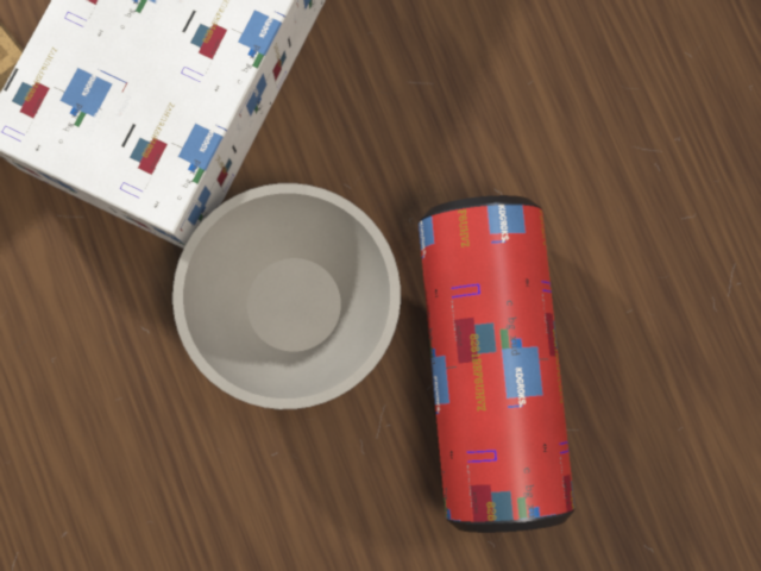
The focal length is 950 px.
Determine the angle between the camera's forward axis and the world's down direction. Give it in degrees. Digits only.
7
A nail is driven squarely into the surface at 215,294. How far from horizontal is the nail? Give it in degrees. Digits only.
32
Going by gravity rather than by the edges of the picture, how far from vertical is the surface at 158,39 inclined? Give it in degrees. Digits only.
90
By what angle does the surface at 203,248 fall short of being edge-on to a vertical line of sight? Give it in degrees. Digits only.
20
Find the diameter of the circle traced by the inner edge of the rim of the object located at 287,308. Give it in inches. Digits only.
3.3
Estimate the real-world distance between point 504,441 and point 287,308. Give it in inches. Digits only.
4.6
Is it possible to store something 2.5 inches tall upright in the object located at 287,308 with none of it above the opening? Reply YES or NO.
NO
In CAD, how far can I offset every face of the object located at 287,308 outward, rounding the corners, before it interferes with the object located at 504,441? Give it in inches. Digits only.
0.5
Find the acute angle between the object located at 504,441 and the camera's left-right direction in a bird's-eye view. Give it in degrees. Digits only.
85
